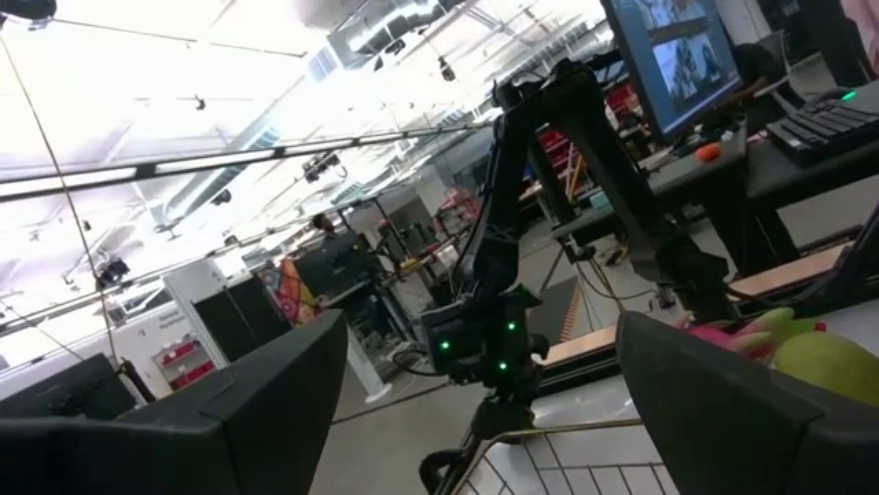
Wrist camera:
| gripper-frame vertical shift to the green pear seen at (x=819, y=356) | 15.3 cm down |
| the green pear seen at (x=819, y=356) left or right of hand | right |
